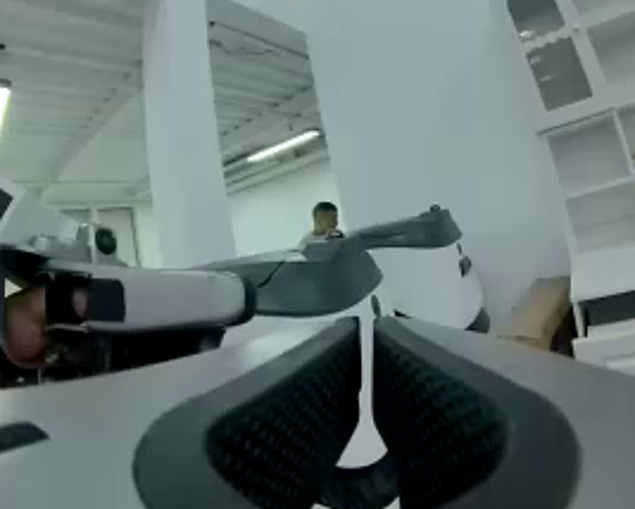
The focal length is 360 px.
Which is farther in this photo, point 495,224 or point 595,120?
point 495,224

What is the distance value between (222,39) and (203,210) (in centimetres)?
158.1

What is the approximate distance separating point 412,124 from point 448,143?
0.738ft

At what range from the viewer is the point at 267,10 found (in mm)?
1793

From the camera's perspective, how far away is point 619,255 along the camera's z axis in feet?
3.469

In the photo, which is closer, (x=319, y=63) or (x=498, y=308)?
(x=498, y=308)

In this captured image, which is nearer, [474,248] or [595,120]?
[595,120]

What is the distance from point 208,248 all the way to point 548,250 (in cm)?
145.4

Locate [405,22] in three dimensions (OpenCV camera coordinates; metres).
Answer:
(0.464, -1.229, 1.606)

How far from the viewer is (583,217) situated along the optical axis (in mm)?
1317

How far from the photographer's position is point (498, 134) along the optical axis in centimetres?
146.1

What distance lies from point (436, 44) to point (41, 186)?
17.624ft

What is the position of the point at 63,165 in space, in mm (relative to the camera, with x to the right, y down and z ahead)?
(-3114, -876, 3897)

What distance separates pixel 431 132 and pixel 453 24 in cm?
57.6

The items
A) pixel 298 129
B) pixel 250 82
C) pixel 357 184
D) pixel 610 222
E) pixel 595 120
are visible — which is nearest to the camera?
pixel 595 120

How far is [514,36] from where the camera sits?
42.99 inches

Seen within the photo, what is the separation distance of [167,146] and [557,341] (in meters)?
1.612

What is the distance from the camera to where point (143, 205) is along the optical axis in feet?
18.742

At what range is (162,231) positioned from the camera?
151.6 centimetres

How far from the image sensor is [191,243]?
1411mm

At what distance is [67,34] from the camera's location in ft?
5.939

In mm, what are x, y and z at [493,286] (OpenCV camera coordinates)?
(825, 187, 1638)

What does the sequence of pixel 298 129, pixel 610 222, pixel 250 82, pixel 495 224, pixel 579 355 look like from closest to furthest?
pixel 579 355 < pixel 610 222 < pixel 495 224 < pixel 250 82 < pixel 298 129
